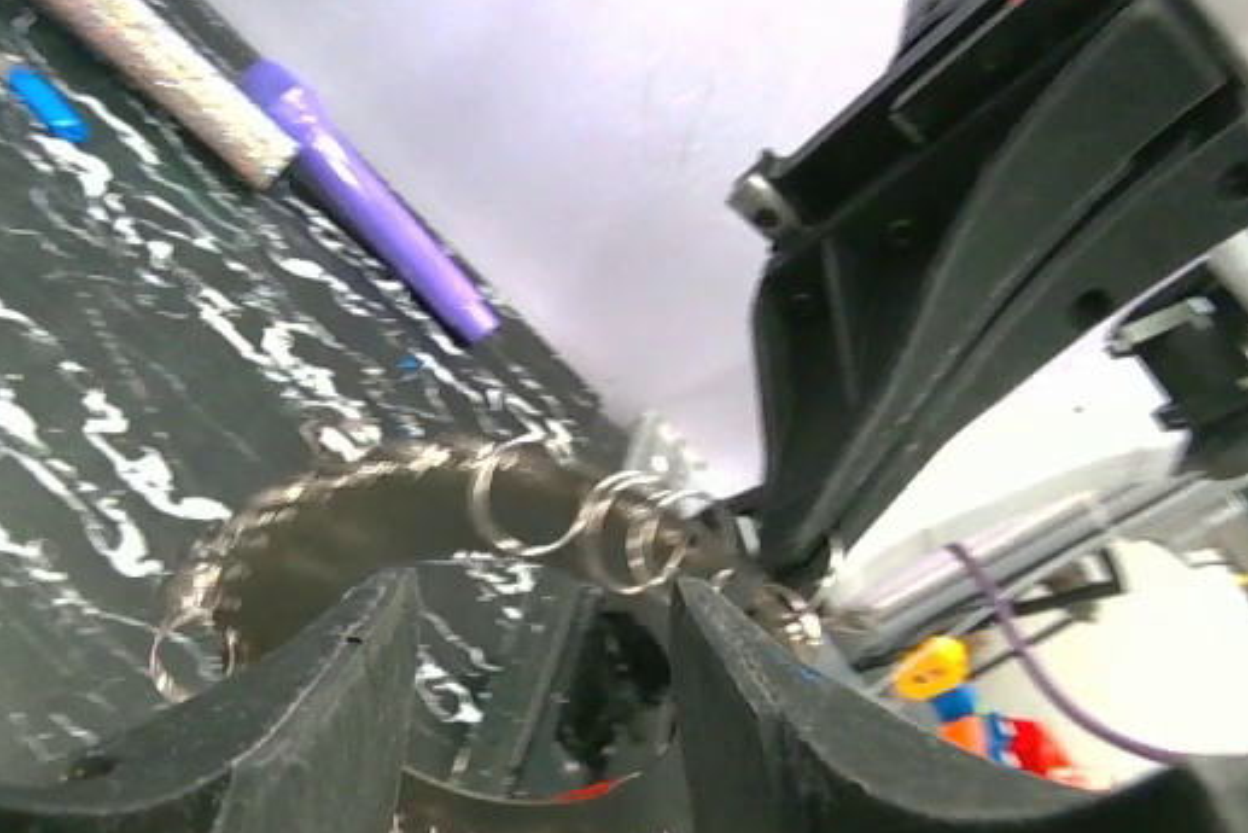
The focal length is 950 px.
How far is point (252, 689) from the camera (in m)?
0.095
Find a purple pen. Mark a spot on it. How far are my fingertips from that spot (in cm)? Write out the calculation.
Where the fingertips would meet: at (540, 594), depth ≈ 14.9 cm
Purple pen: at (331, 167), depth ≈ 63.7 cm
Ahead = object depth - fingertip depth = 63.7 - 14.9 = 48.8 cm
Right of the fingertips ≈ -14.7 cm
Down from the fingertips ≈ -22.8 cm
Total distance = √(ahead² + right² + down²) = √(48.8² + (-14.7)² + (-22.8)²) = 55.8 cm
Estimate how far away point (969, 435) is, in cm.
49.5
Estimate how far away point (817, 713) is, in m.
0.089
